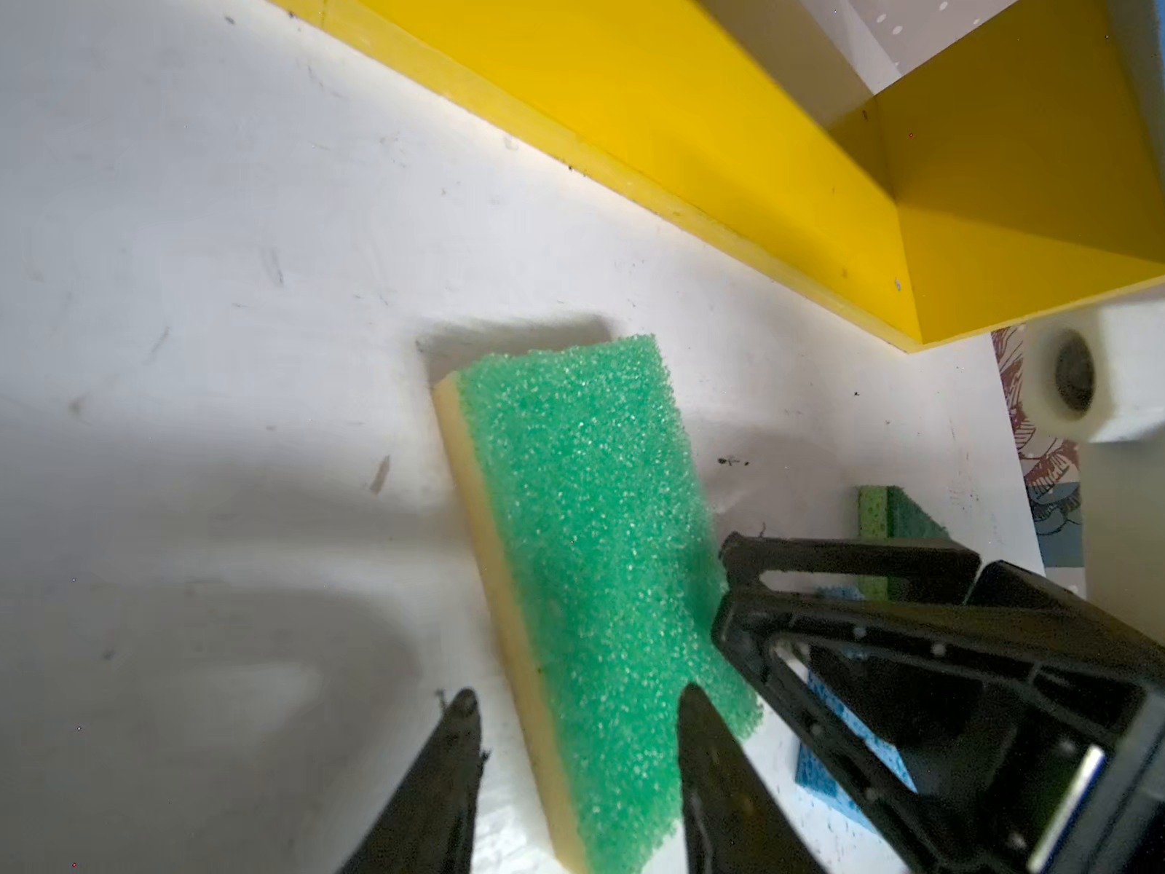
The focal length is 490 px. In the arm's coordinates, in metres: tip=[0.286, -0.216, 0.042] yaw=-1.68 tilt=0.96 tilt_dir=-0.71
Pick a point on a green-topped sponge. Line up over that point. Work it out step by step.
Green-topped sponge: at (568, 447)
Where the gripper would land: (516, 693)
Gap right in the picture: about 0.009 m
Gap up in the picture: about 0.052 m
Picture right, in the arm's axes = (cos(yaw), sin(yaw)) = (cos(-1.68), sin(-1.68)) = (-0.109, -0.994)
Picture up, in the arm's axes = (-sin(yaw), cos(yaw)) = (0.994, -0.109)
Move = gap right * picture right + gap up * picture up = 0.009 * (-0.109, -0.994) + 0.052 * (0.994, -0.109) = (0.051, -0.015) m
Target = tip + move = (0.286, -0.216) + (0.051, -0.015) = (0.337, -0.231) m
Length of the move = sqrt(0.051^2 + (-0.015)^2) = 0.053 m
Lined up to begin with (within 0.02 m)? 0.053 >= 0.02, so no
